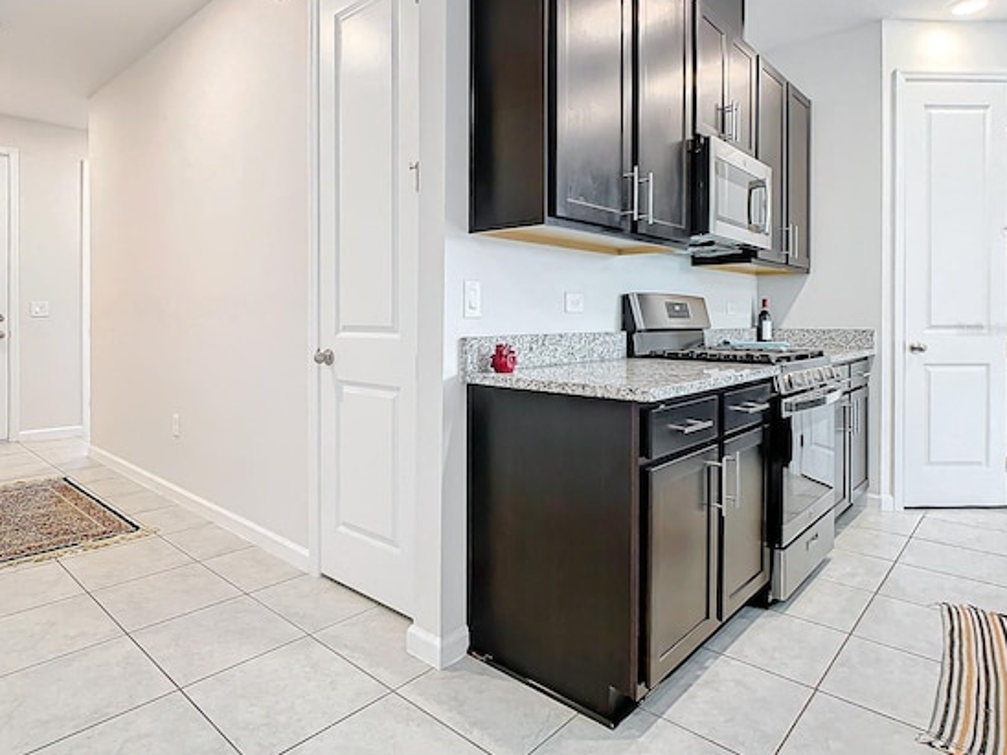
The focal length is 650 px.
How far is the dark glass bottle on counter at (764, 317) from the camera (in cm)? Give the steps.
Edge pixels: (764, 298), (764, 341)
Physical span ≈ 25.9 cm
Span in the image = 341 − 298 = 43 px
Depth = focal length × physical span ÷ span in the image = 650 × 25.9 ÷ 43 = 391.5 cm
